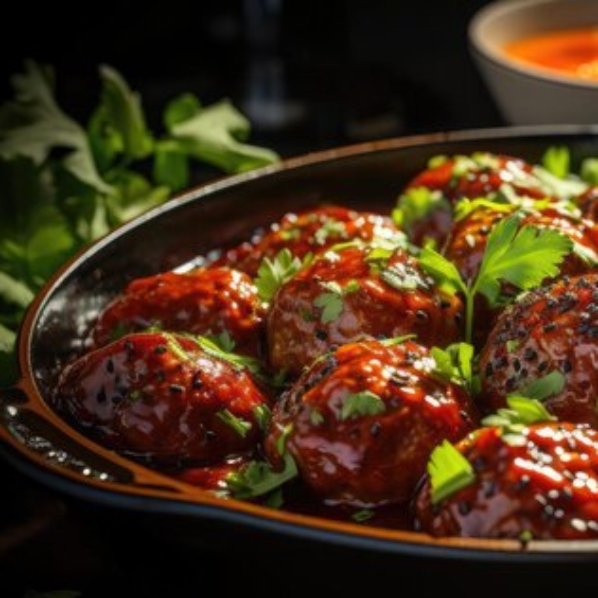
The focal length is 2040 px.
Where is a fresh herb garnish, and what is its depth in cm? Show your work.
Location: (502, 263)
Edge pixels: (441, 286), (566, 237)
Size in pixels = sqrt((566 - 441)^2 + (286 - 237)^2) = 134 px
True size ≈ 3.2 cm
Depth = focal length * true size / size in pixels = 2040 * 3.2 / 134 = 48.7 cm
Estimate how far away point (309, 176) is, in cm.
59.7
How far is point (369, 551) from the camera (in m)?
0.399
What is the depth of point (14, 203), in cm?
59.0
